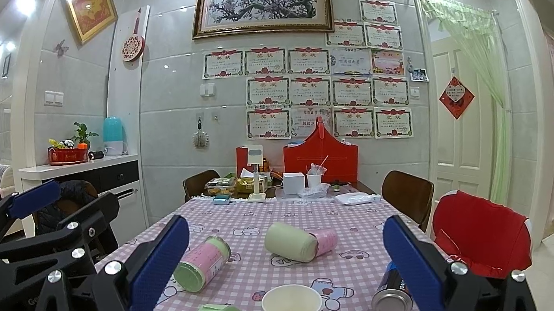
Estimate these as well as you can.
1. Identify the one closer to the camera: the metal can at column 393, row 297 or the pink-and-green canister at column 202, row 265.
metal can
